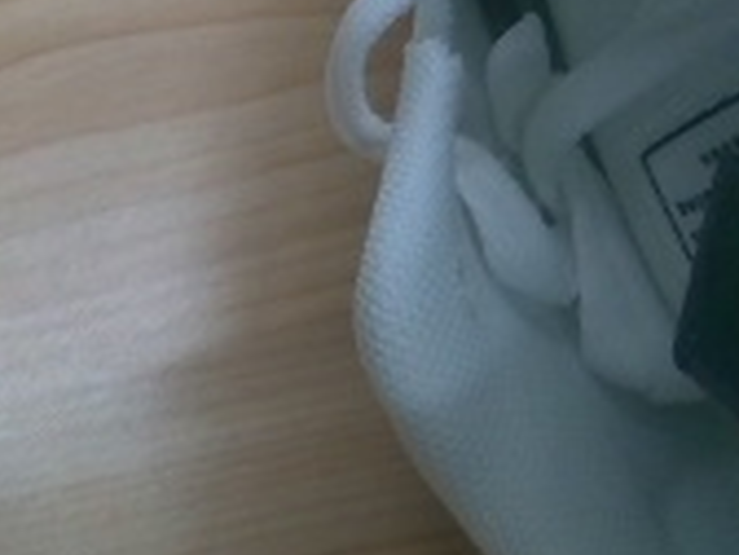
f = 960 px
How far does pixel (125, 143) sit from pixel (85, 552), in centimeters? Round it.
Approximately 7 centimeters.
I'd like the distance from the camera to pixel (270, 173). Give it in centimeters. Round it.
Roughly 17 centimeters from the viewpoint.
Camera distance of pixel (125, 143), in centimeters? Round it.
Pixel (125, 143) sits about 16 centimeters away.
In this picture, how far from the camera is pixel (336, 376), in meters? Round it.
That's 0.16 meters.
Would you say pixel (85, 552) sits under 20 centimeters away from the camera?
yes
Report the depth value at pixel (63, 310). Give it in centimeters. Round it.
About 15 centimeters.
